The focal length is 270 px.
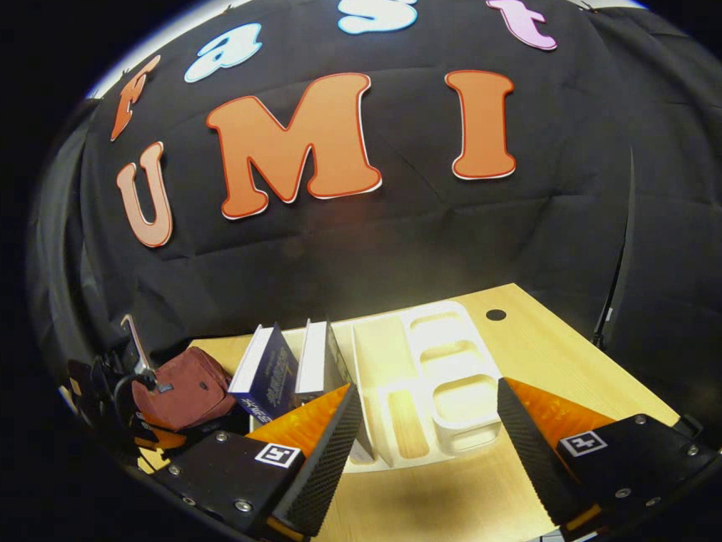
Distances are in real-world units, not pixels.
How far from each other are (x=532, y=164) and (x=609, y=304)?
2.091 ft

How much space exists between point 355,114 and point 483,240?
1.472ft

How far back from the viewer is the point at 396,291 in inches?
26.87

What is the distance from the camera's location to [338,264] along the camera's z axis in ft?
2.037

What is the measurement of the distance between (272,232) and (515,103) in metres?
0.638

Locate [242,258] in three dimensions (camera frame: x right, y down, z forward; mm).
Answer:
(-290, -33, 603)

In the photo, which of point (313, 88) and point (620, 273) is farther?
point (620, 273)

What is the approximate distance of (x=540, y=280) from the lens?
68.1 cm

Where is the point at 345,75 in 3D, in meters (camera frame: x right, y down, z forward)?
(-0.058, -0.431, 0.391)

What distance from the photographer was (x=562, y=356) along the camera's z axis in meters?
0.403

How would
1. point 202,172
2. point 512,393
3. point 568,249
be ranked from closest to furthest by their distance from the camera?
point 512,393 → point 202,172 → point 568,249

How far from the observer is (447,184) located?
523mm

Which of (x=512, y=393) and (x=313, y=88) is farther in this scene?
(x=313, y=88)

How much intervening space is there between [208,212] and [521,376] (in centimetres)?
76.8

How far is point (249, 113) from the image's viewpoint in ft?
1.375

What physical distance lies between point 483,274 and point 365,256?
33.5 centimetres

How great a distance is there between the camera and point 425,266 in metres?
0.644

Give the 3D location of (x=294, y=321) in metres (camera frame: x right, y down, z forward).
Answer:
(-0.193, 0.160, 0.728)

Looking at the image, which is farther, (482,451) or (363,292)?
(363,292)

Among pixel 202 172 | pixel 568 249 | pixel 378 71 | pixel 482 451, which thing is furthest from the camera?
pixel 568 249

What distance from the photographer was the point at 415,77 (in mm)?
393

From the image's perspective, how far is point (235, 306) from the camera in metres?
0.691

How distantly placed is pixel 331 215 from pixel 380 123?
9.37 inches
